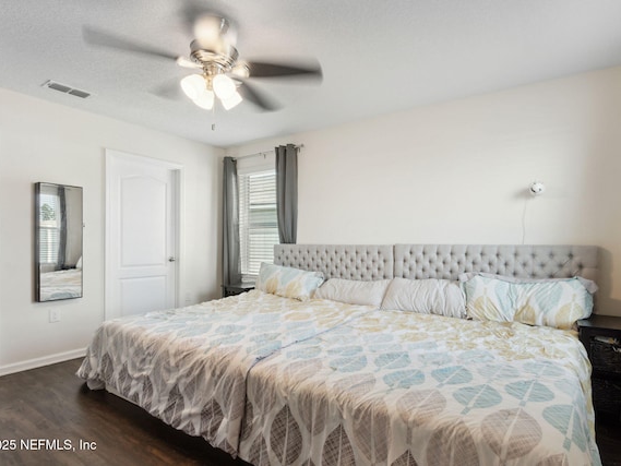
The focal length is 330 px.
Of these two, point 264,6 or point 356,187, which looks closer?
point 264,6

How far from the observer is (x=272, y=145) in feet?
15.3

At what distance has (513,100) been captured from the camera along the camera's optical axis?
294 centimetres

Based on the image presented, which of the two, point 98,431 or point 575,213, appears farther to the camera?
point 575,213

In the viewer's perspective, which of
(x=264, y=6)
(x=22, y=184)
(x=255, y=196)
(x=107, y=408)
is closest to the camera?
(x=264, y=6)

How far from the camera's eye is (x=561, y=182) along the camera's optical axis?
8.95 feet

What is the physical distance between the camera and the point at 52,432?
2205 millimetres

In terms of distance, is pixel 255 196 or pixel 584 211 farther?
pixel 255 196

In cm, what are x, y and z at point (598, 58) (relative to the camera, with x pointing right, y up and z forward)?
(215, 130, 240)

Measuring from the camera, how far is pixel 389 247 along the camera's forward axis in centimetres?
356

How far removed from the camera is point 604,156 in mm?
2570

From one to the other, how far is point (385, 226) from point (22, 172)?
11.8 feet

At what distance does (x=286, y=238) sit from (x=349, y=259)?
1.00m

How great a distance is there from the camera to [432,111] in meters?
3.37

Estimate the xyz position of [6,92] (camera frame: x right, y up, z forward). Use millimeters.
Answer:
(-2755, 1277, 3164)

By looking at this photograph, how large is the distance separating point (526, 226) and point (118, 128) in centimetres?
439

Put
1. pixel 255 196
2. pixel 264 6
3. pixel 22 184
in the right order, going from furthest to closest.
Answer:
pixel 255 196 → pixel 22 184 → pixel 264 6

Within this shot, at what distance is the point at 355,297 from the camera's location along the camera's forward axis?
3.31 m

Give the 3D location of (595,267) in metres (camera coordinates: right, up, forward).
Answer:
(2.24, -0.27, 2.53)

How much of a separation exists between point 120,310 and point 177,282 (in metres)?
0.77

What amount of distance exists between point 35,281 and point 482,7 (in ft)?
14.1

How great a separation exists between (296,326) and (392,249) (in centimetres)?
154

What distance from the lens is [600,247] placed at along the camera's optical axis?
2.59m
